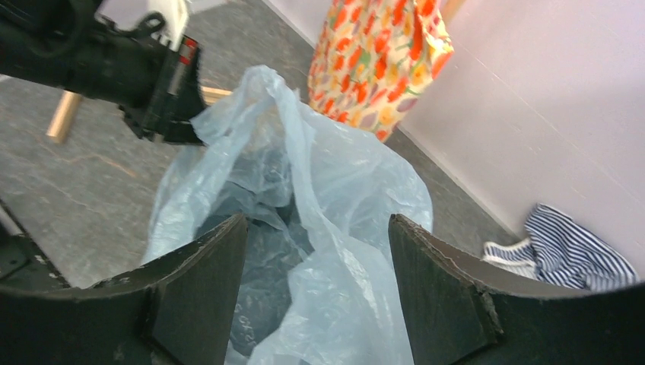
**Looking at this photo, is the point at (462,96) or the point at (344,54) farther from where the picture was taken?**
the point at (462,96)

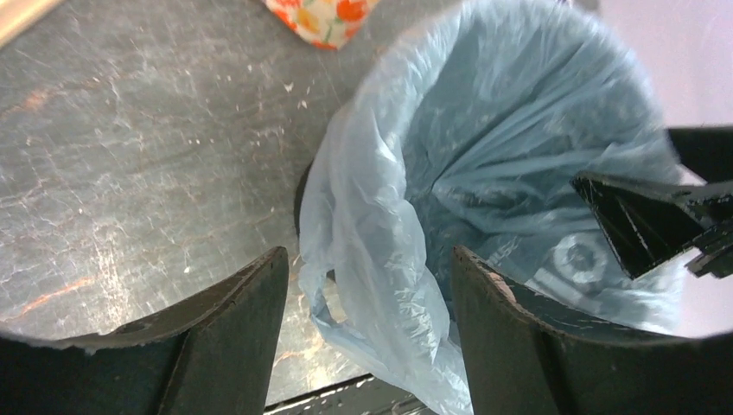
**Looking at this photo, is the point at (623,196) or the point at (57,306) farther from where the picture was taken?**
the point at (57,306)

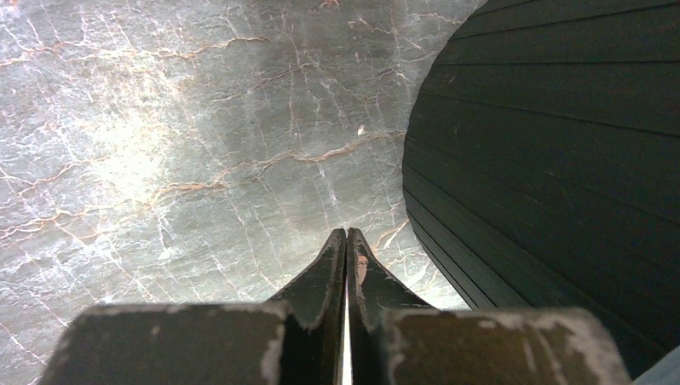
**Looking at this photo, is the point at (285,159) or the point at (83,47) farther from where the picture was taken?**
the point at (285,159)

